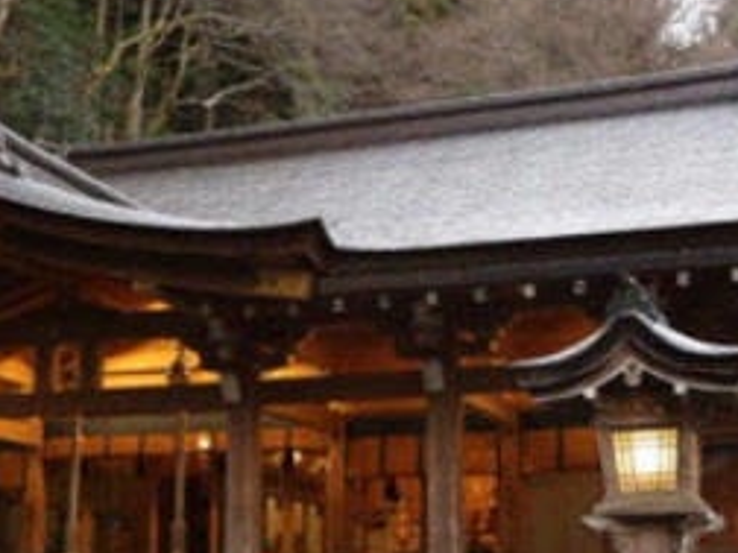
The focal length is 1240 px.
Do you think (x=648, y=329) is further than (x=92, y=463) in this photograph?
No

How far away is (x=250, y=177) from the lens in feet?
54.1

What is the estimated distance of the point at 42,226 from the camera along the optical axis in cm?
1044

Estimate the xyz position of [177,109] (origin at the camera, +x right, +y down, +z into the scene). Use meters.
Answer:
(-4.52, -3.94, 29.28)

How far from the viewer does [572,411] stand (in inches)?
472

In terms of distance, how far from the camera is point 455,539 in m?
9.80

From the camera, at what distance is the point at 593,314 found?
10190mm

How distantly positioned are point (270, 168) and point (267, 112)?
44.3 ft

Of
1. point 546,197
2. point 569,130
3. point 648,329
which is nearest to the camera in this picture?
point 648,329

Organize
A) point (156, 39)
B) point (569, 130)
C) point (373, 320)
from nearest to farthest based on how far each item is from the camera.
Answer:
point (373, 320) → point (569, 130) → point (156, 39)

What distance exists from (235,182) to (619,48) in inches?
609

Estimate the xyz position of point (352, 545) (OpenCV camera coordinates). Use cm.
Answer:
(-17, 282, 1294)

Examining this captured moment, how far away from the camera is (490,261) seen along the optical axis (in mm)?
9666

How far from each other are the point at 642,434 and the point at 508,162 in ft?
27.0

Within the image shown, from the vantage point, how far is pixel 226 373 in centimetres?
1066

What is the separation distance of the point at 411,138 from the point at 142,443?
5535 mm

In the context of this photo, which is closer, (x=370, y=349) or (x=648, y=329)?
(x=648, y=329)

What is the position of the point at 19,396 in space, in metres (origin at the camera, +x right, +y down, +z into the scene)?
(-3.34, 1.15, 11.82)

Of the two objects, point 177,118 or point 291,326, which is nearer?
point 291,326

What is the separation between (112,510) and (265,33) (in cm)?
1429

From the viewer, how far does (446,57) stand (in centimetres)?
3041

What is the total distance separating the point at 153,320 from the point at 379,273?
101 inches

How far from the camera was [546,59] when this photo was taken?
2937 centimetres
